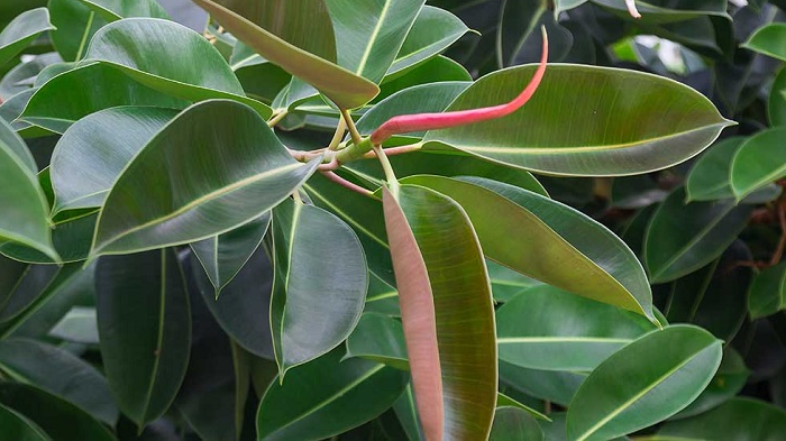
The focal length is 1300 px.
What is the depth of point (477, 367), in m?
0.758
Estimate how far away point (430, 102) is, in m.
0.952
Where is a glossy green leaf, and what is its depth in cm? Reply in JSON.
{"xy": [586, 122], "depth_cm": 82.8}
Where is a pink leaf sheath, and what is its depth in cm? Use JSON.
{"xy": [465, 115], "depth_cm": 73.9}
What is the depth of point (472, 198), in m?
0.825
